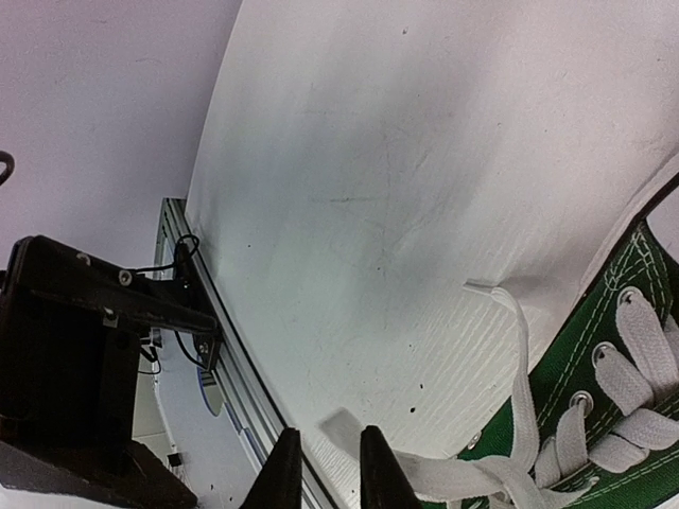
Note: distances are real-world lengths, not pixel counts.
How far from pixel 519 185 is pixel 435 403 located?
0.407 ft

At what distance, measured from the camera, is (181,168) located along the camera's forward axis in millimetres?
538

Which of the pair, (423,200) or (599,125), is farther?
(423,200)

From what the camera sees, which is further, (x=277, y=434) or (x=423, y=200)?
(x=277, y=434)

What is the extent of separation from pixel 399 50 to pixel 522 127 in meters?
0.101

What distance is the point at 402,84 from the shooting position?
7.96 inches

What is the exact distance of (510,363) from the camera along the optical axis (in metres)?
0.153

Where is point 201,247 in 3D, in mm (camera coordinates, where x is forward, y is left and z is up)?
(498, 185, 11)

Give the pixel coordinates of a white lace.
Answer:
(451,469)

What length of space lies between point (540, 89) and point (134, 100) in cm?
50.1

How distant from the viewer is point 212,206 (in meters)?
0.457

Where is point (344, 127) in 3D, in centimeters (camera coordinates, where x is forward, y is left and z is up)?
(24.7, -0.9, 9.0)

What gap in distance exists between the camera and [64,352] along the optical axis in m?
0.117

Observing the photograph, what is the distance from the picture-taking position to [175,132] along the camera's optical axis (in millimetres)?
496

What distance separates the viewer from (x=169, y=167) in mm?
525

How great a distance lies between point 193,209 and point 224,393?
0.278 m

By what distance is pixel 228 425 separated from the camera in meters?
0.409

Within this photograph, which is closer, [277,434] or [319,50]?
[319,50]
